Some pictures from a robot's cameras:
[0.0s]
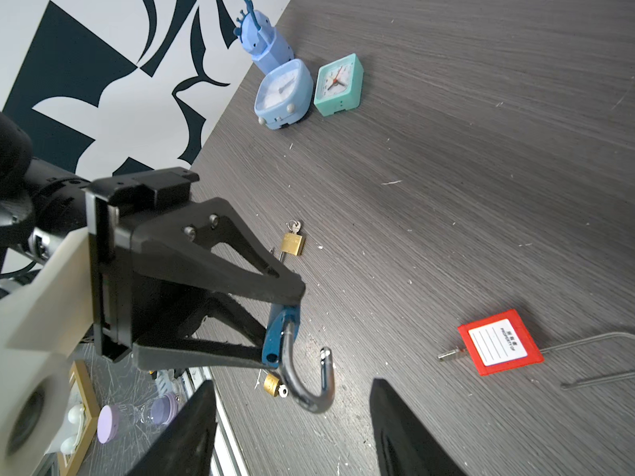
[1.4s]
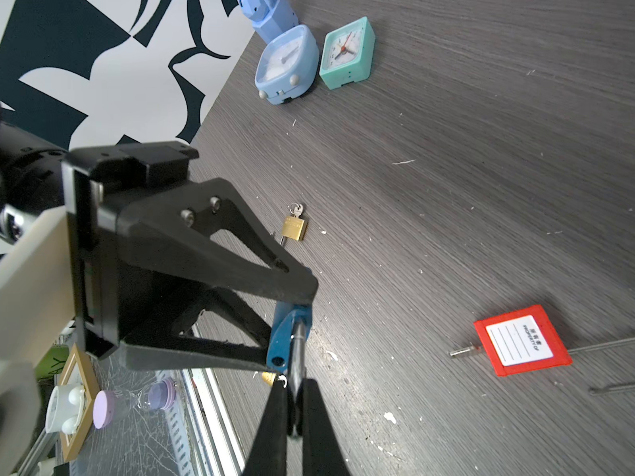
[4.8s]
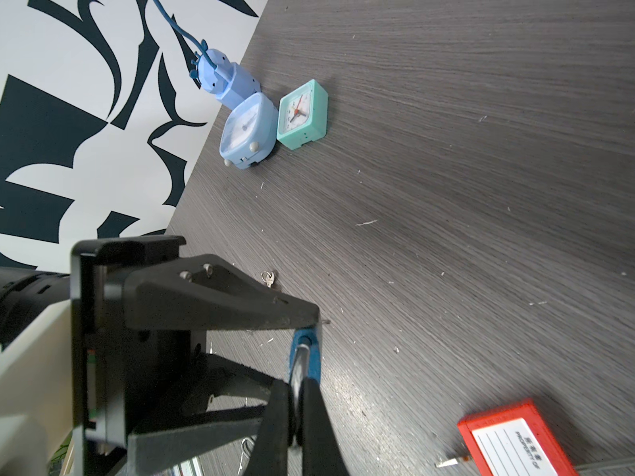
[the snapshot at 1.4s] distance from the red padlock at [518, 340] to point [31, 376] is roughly 268 mm
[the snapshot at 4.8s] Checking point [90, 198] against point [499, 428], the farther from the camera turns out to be point [90, 198].
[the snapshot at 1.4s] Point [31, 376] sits 68 mm from the camera.
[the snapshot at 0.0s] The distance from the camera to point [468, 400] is 245 mm.
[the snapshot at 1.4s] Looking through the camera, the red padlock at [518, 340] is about 207 mm away.
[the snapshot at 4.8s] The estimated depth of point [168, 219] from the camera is 643 mm.
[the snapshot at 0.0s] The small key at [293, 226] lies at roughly 388 mm from the camera.
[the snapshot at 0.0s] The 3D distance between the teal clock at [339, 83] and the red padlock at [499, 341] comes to 338 mm.
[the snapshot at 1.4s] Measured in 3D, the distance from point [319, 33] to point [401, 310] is 399 mm.
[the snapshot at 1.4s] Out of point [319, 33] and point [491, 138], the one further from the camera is point [319, 33].
